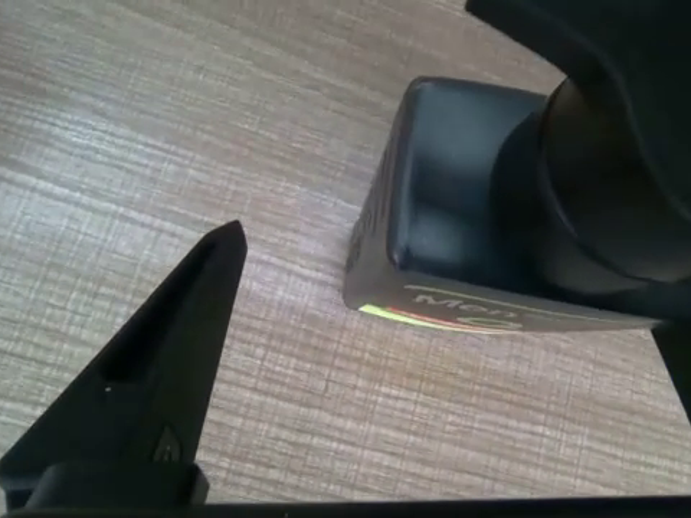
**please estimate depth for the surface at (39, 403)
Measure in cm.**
Depth: 15.3 cm.

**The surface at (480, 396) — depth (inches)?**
The camera is 6.6 in from the surface at (480, 396).

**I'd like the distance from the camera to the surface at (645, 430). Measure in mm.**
Roughly 171 mm from the viewpoint.

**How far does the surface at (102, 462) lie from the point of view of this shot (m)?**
0.066 m, roughly.

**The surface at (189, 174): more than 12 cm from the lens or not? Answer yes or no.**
Yes

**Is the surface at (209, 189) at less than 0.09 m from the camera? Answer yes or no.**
No

